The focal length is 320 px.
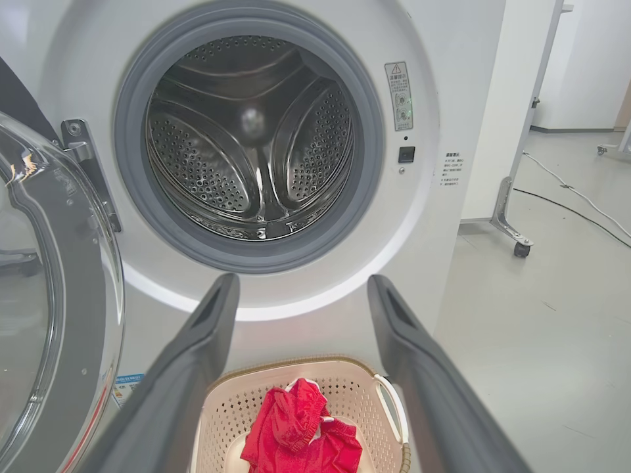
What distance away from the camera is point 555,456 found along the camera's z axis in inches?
19.37

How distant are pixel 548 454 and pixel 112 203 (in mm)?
748

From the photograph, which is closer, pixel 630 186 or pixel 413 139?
pixel 413 139

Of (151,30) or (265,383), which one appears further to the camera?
(265,383)

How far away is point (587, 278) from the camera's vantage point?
946 mm

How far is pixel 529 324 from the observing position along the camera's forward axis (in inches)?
30.50

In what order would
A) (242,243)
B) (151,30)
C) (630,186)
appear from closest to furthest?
(151,30)
(242,243)
(630,186)

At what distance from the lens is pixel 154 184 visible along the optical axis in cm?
39.2

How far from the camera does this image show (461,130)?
0.401m

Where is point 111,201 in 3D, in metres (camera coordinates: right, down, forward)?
(-0.241, -0.041, 0.374)

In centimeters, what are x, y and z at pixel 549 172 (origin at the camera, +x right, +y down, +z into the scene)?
(135.3, -37.0, 186.5)

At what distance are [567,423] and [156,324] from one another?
0.713 m

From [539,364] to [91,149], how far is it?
2.863ft

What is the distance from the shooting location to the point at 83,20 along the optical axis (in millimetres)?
300

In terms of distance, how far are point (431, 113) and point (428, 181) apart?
0.275ft

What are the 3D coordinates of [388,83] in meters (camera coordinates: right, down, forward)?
(0.084, -0.176, 0.379)

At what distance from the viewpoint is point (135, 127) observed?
1.146ft

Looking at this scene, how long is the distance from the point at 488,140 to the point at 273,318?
911 millimetres

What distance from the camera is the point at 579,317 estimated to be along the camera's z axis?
797mm

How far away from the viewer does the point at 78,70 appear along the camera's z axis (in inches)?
12.56

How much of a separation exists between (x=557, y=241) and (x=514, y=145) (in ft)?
1.348

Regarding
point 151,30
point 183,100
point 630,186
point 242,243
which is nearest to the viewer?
point 151,30

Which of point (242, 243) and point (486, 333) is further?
point (486, 333)
